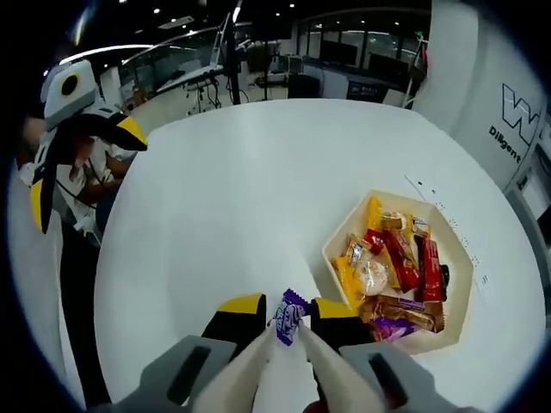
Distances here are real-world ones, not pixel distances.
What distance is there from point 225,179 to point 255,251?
13.4 cm

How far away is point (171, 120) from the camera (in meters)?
2.30

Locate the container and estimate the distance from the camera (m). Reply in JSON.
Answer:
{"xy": [344, 225], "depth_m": 0.178}

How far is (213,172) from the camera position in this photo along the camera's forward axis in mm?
279

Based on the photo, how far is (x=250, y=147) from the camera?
32.5 cm

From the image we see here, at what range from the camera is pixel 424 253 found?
16.7cm

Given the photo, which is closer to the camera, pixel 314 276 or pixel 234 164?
pixel 314 276

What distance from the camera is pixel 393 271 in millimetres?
151

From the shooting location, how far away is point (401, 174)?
0.29 meters

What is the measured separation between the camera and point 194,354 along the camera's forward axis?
0.144 ft

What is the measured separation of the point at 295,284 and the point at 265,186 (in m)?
0.14

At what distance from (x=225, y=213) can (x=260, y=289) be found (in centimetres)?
10.8

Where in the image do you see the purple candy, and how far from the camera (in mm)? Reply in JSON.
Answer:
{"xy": [287, 316], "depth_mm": 122}

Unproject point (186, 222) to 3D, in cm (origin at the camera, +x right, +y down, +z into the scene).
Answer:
(-13.3, 1.1, 21.7)

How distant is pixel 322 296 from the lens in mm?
164

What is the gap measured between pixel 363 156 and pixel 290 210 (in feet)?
0.66

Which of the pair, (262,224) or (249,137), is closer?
(262,224)

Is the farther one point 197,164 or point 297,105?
point 297,105

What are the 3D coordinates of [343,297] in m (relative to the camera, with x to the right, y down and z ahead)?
(0.045, 0.066, 0.129)
